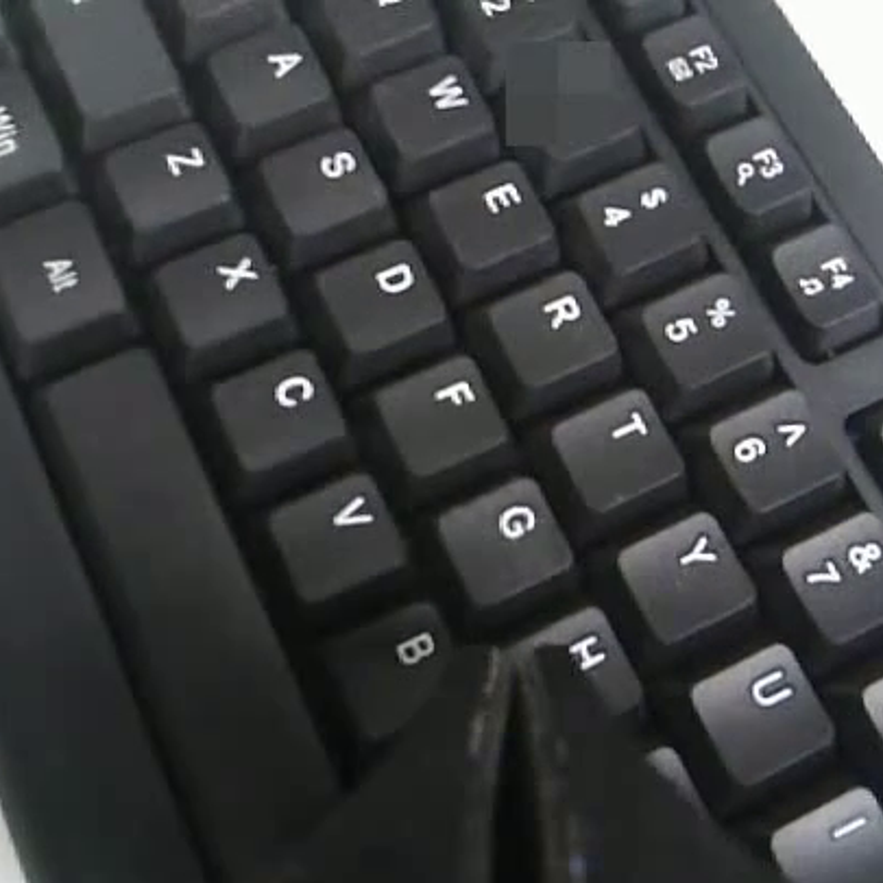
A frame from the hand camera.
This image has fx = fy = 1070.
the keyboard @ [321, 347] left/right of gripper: Left
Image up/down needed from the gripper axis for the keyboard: Up
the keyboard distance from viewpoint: 145 millimetres
